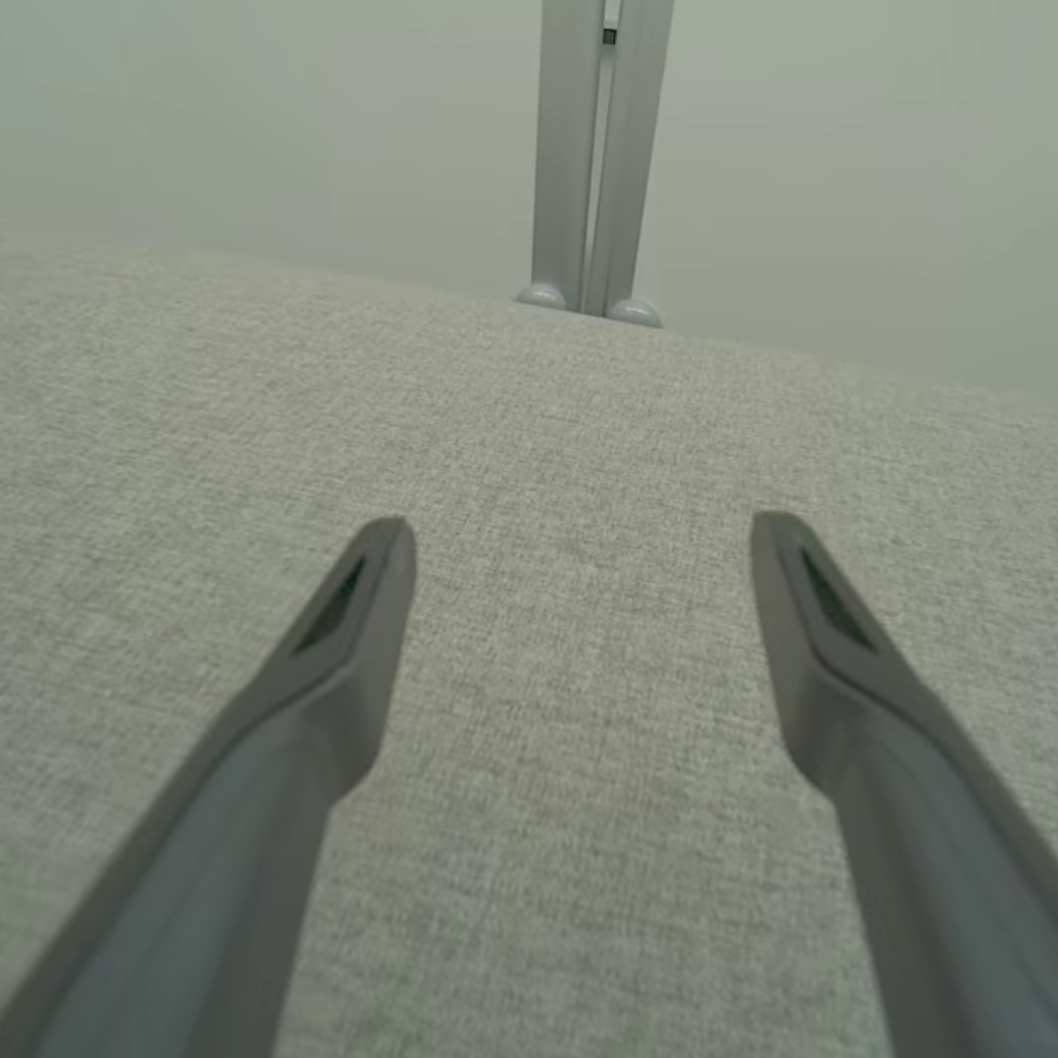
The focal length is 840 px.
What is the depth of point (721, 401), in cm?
25.1
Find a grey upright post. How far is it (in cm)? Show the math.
Pixel: (603, 86)
Endpoints: (538, 84), (661, 94)
Apparent span = sqrt((661 - 538)^2 + (94 - 84)^2) = 123 px
Real span ≈ 7.7 cm
Distance = focal length * real span / apparent span = 840 * 7.7 / 123 = 52.6 cm
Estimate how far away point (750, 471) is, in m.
0.218
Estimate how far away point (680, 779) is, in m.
0.142
